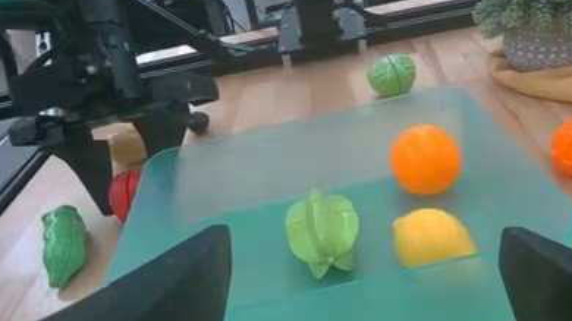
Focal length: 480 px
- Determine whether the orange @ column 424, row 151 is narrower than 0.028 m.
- No
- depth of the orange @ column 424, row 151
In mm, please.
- It's roughly 350 mm from the lens.
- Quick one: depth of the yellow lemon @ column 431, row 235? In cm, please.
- Somewhere near 29.1 cm.
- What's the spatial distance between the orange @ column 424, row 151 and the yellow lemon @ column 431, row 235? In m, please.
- It comes to 0.080 m.
